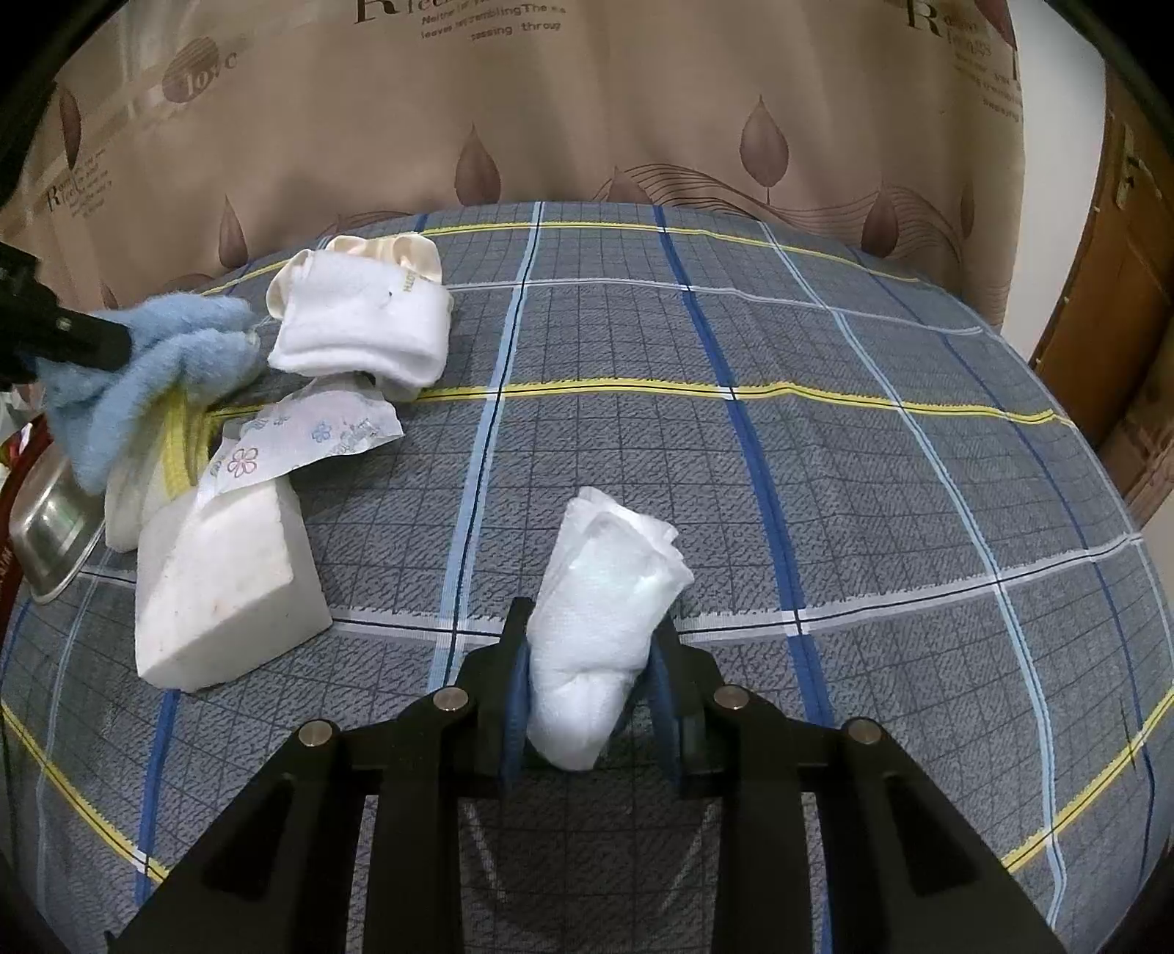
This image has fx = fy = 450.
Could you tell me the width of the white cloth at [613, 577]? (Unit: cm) 2.7 centimeters
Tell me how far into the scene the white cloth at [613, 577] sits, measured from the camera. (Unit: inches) 3.7 inches
